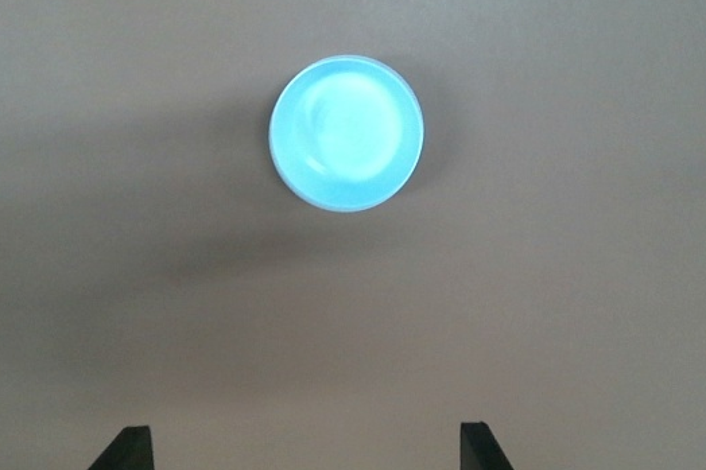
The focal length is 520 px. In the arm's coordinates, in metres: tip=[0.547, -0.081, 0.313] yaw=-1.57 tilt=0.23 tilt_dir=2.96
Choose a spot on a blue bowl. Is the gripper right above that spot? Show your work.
Blue bowl: at (345, 127)
Spot straight below the gripper: (339, 198)
Error right in the image ≈ 0.006 m
Error up in the image ≈ 0.056 m
Image right, in the arm's axes = (cos(yaw), sin(yaw)) = (cos(-1.57), sin(-1.57)) = (0.001, -1.000)
Image up, in the arm's axes = (-sin(yaw), cos(yaw)) = (1.000, 0.001)
Move = error right × image right + error up × image up = 0.006 × (0.001, -1.000) + 0.056 × (1.000, 0.001) = (0.056, -0.006) m
New position = tip + move = (0.547, -0.081) + (0.056, -0.006) = (0.603, -0.087) m
Length of the move = √(0.056² + (-0.006)²) = 0.056 m
Lined up (within 0.02 m)? 0.056 ≥ 0.02, so no
